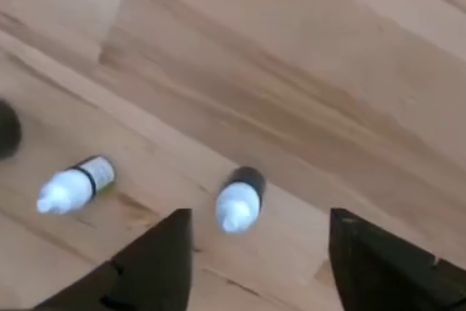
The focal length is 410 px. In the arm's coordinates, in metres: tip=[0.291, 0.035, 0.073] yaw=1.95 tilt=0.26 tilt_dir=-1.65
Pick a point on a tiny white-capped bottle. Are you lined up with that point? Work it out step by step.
Tiny white-capped bottle: pixel (239, 201)
Where the gripper would land: (291, 152)
Gap right in the picture ~ -0.017 m
Gap up in the picture ~ -0.011 m
Picture right, in the arm's axes = (cos(yaw), sin(yaw)) = (cos(1.95), sin(1.95)) = (-0.370, 0.929)
Picture up, in the arm's axes = (-sin(yaw), cos(yaw)) = (-0.929, -0.370)
Move = gap right * picture right + gap up * picture up = -0.017 * (-0.370, 0.929) + (-0.011) * (-0.929, -0.370) = (0.017, -0.012) m
New position = tip + move = (0.291, 0.035) + (0.017, -0.012) = (0.308, 0.023) m
Length of the move = sqrt(0.017**2 + (-0.012)**2) = 0.021 m
Lined up (within 0.02 m)? 0.021 >= 0.02, so no
